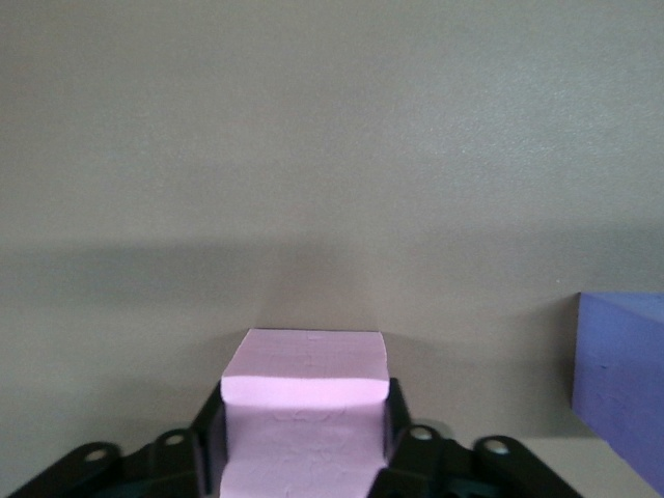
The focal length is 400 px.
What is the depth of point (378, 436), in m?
0.133
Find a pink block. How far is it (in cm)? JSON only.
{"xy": [305, 393], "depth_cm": 13.2}
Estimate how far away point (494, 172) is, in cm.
18.0
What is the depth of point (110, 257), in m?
0.192
